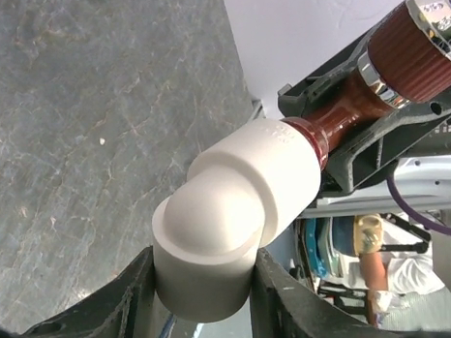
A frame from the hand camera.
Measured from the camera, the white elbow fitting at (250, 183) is 12.1 cm away.
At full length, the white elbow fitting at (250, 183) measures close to 7.6 cm.
